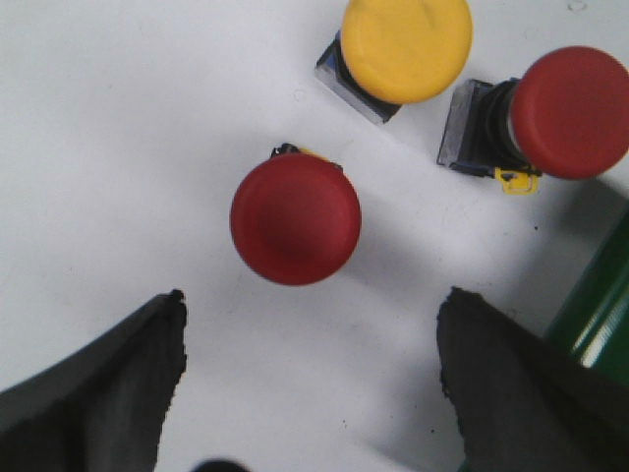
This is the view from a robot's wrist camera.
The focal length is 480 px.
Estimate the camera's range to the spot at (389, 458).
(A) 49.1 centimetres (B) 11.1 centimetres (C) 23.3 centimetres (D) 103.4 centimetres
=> (C)
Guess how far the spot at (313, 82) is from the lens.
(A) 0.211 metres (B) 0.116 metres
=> (A)
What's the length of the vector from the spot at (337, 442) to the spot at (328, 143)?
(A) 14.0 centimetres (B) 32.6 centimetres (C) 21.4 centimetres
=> (A)
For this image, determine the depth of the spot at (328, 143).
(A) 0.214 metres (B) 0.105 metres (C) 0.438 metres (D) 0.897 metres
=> (A)
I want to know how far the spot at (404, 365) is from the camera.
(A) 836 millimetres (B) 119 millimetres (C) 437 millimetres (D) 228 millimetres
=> (D)
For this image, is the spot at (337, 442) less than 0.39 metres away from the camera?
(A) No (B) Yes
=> (B)
